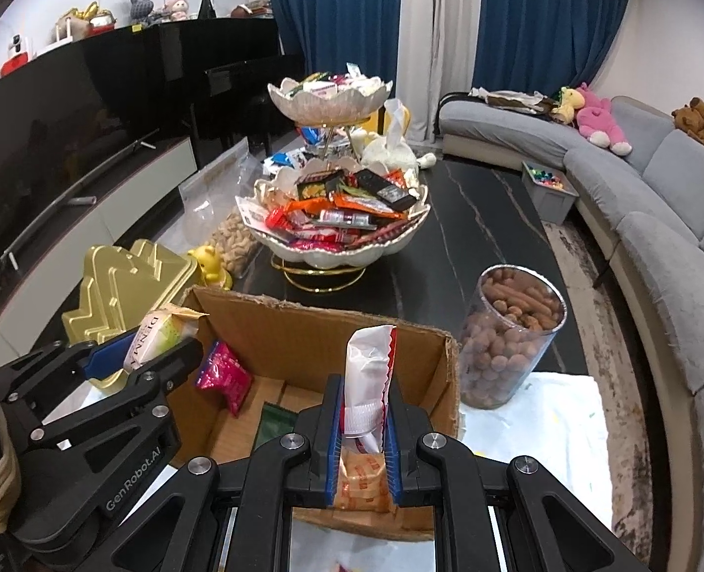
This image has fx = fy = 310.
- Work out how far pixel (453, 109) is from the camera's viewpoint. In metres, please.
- 1.475 metres
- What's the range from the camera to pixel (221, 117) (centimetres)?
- 152.6 centimetres
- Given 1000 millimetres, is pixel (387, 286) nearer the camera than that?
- yes
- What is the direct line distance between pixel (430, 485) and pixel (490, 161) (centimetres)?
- 180.4 centimetres
